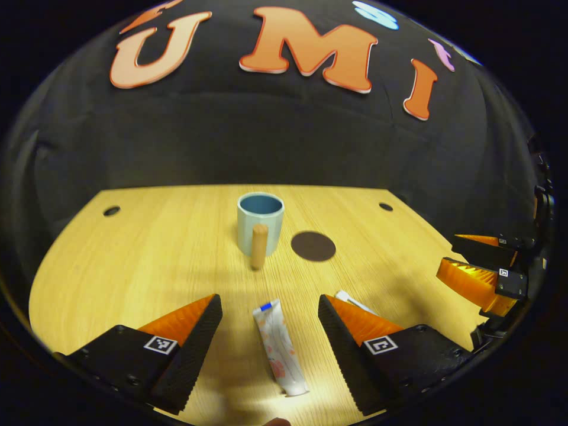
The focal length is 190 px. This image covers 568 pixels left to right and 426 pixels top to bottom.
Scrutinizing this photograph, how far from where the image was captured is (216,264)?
0.319m

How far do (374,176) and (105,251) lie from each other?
0.863 m

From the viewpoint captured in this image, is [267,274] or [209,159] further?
[209,159]

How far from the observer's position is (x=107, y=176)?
1.474 ft

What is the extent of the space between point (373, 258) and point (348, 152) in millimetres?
399

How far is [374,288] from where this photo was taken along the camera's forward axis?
0.995 ft

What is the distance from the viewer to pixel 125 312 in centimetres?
17.9

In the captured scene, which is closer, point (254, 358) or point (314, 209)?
point (254, 358)

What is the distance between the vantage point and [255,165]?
56.0cm

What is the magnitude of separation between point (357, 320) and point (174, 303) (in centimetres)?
26.8

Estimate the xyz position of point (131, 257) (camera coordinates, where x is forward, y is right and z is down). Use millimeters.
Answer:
(283, -307, 103)

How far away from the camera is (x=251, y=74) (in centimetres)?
36.8

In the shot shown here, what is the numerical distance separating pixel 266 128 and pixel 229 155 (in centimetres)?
14.2

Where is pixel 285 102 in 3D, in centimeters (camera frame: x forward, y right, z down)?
(44.5, 1.2, -34.8)

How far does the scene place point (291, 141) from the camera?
53.0 centimetres

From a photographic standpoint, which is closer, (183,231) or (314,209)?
(183,231)

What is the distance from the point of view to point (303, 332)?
223 millimetres
